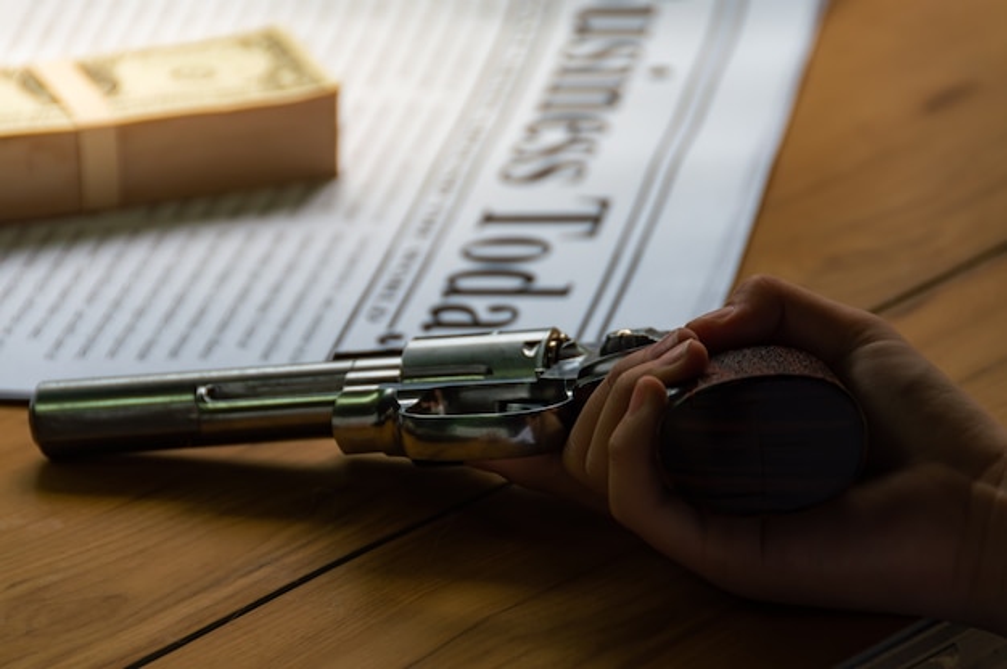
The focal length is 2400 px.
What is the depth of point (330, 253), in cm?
79.3
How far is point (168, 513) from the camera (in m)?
0.649
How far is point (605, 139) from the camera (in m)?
0.866
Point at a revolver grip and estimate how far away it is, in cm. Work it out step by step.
Location: (761, 433)
Endpoints: (660, 444), (864, 423)
Apparent size = sqrt((864 - 660)^2 + (444 - 423)^2) = 205 px
Actual size: about 5.0 cm
Distance from the camera = focal length * actual size / apparent size = 2400 * 5.0 / 205 = 58.5 cm
